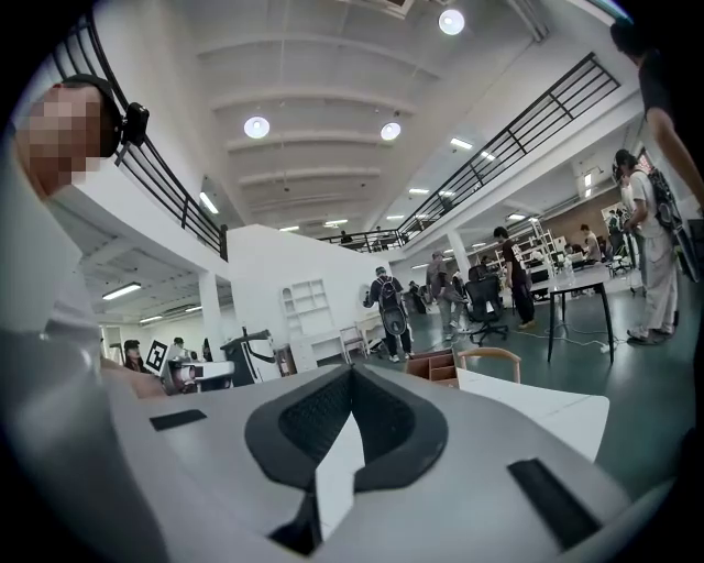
The spot at column 358, row 234 is it farther from camera than the box at column 432, row 366? Answer: Yes
Depth-wise, which is further back, the spot at column 497, row 280 or the spot at column 359, row 183? Answer: spot at column 359, row 183
Looking at this photo, what's the depth of the spot at column 477, row 209, in feet? Just the number. Answer: 9.8
Work out whether the spot at column 246, row 287 or the spot at column 431, row 183 is the more distant one. Answer: spot at column 431, row 183
Camera-to-spot at column 224, row 187 range, in feet? Just the number. Answer: 11.4
